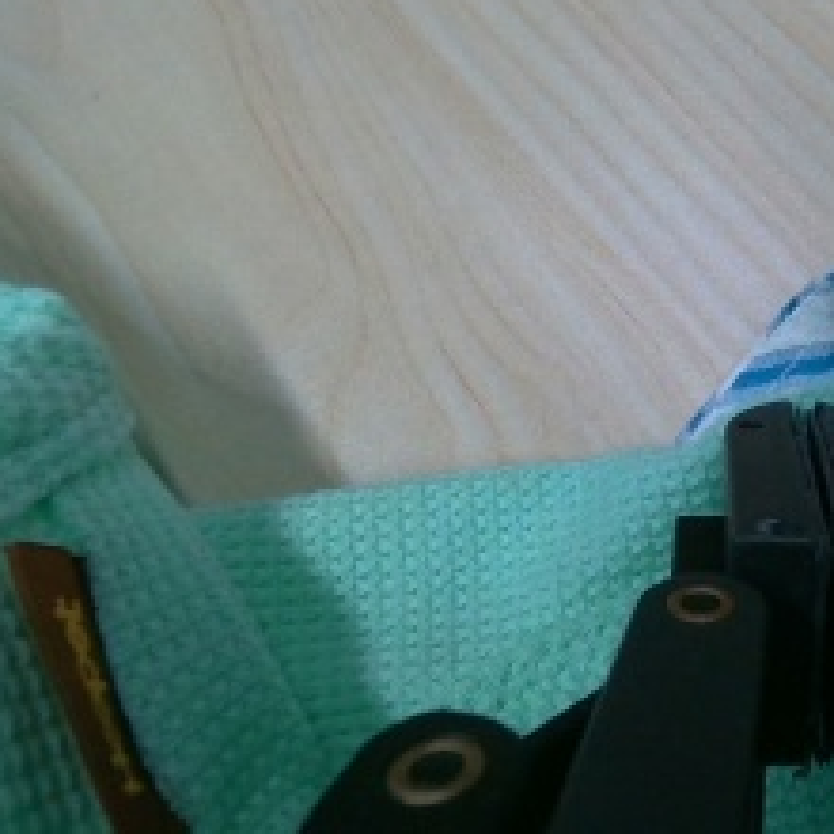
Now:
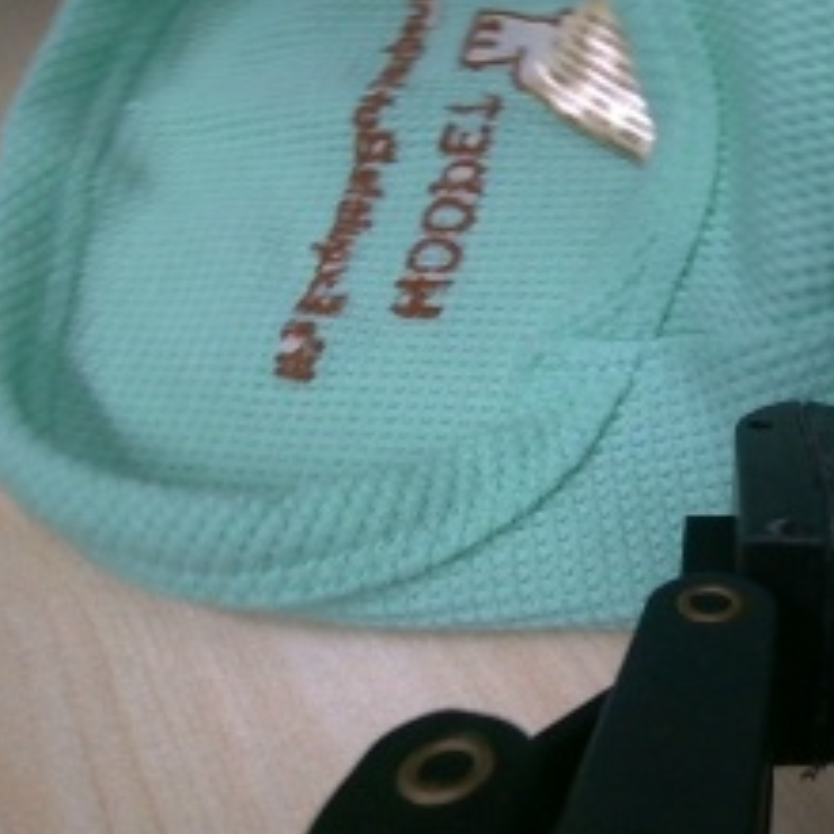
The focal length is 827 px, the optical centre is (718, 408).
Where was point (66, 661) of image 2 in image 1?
out of view
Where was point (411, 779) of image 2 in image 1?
on the gripper
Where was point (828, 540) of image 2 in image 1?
on the gripper
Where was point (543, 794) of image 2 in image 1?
on the gripper
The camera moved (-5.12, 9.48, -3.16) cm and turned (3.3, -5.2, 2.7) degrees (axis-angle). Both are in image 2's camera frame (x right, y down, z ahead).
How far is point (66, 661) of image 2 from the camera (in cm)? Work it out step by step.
Same point in image 1: out of view, so can't triangulate
Depth by eye: about 11.8 cm
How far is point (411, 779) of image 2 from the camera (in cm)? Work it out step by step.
Same point in image 1: it moves with the camera, so can't triangulate
Depth by eye: about 5.4 cm
